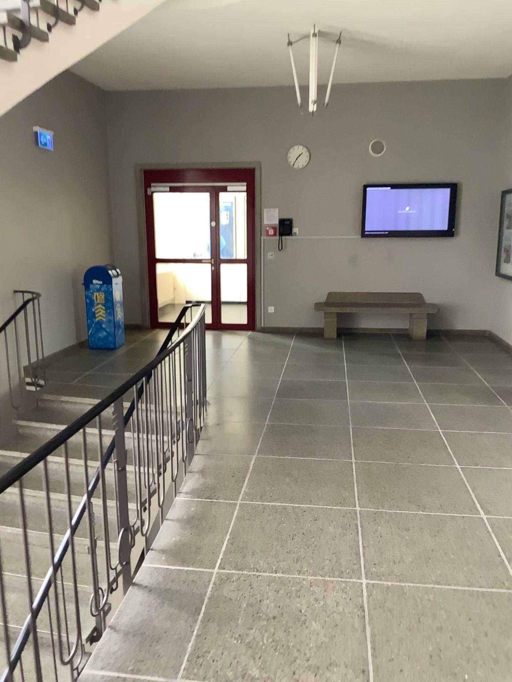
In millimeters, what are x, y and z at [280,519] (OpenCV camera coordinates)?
(137, 1018, 3113)

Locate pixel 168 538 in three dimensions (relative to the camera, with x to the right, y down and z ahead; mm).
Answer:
(-450, 1061, 2949)

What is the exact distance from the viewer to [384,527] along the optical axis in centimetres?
303

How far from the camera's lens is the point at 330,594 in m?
2.49

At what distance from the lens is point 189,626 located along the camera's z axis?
2.31 m

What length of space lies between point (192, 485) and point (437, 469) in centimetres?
160

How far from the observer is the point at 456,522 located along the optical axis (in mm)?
3074

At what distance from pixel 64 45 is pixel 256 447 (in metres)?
2.84

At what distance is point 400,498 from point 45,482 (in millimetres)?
1994

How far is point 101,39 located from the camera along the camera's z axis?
3535 millimetres

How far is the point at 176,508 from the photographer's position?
10.6 feet

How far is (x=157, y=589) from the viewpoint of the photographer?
254cm

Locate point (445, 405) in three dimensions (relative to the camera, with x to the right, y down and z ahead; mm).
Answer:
(1666, 626, 4984)

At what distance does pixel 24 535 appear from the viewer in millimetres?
2695

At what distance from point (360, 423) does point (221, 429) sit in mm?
1109

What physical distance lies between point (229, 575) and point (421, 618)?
0.85 m

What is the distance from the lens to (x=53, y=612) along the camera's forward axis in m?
2.30
